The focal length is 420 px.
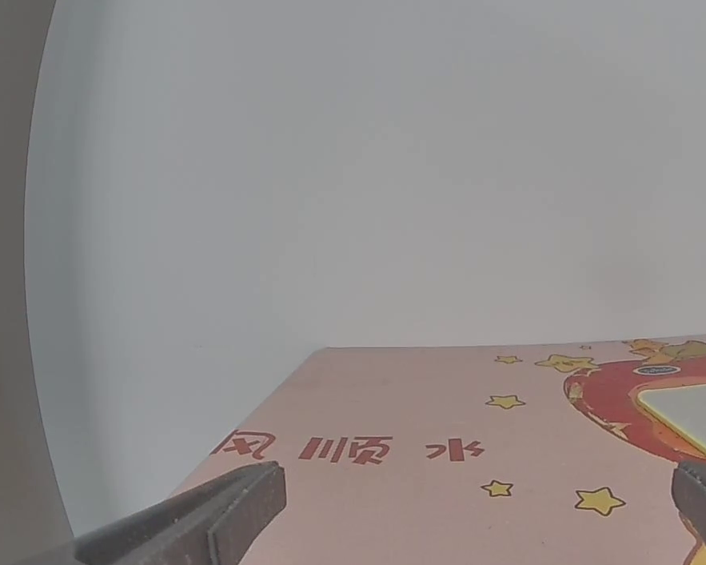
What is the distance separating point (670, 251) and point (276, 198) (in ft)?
2.108

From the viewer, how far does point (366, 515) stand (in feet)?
0.735

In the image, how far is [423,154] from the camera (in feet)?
1.985

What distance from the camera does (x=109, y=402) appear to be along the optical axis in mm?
721

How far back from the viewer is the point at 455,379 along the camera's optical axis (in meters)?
0.459

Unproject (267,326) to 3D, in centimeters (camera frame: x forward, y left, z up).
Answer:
(65.8, 13.3, -6.8)

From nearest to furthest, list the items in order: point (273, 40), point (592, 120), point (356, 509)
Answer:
point (356, 509) → point (592, 120) → point (273, 40)

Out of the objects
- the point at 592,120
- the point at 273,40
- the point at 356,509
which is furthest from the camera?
the point at 273,40

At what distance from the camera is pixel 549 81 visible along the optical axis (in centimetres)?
56.4

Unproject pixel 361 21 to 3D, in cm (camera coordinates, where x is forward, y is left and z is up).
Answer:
(60.5, 0.4, 41.6)

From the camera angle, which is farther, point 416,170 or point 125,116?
point 125,116

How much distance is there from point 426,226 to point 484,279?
119mm

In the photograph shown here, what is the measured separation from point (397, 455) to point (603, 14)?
0.737 meters

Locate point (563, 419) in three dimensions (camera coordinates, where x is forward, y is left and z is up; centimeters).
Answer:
(32.2, -17.8, -12.3)

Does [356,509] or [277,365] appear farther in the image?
[277,365]

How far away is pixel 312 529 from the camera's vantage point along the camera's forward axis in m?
0.214

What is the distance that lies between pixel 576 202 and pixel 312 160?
41.4 cm

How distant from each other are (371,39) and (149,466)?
2.683 ft

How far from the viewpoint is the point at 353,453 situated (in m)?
0.303

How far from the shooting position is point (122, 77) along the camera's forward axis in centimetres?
67.7

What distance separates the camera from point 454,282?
61.0 centimetres

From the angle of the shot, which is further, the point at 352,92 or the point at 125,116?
the point at 125,116

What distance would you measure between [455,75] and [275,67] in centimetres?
28.6
